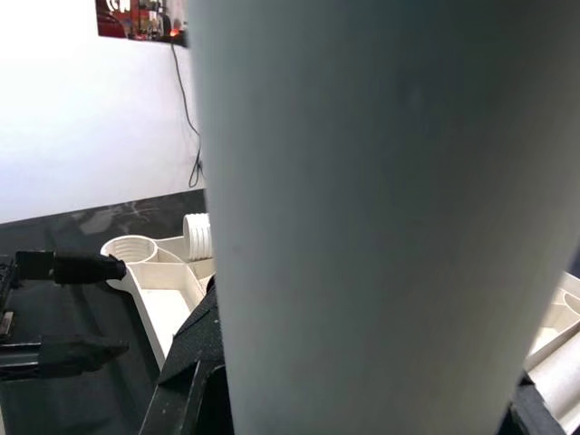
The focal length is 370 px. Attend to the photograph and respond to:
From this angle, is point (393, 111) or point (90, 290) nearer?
point (393, 111)

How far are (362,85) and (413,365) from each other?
42 mm

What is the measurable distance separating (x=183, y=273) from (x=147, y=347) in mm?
80

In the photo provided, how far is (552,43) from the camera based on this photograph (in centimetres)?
4.4

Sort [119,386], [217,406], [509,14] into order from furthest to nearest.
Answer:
[119,386]
[217,406]
[509,14]

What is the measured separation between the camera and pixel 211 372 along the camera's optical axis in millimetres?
63

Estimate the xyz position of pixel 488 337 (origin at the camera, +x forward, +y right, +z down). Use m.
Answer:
(0.054, 0.030, 0.019)

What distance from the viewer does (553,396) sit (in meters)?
0.33

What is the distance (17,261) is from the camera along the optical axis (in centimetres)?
28.5

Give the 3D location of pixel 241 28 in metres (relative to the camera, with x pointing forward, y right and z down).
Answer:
(0.047, -0.006, -0.024)

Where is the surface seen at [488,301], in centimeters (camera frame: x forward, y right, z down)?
(5.2, 2.8, 1.3)

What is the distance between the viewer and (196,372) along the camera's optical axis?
0.209 feet

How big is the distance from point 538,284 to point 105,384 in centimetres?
33.4

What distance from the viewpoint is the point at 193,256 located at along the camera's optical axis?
37.8cm

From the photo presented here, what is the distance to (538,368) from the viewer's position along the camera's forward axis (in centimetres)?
36.5

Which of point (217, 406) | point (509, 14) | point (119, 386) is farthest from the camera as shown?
point (119, 386)

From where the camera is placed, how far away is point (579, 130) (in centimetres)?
4.6

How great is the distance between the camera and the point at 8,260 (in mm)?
281

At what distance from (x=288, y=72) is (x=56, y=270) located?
0.34 meters

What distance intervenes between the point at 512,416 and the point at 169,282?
0.36m

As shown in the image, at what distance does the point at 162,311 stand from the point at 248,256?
1.097 ft

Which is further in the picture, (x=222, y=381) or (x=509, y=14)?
(x=222, y=381)

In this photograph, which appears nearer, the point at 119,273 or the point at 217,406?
the point at 217,406
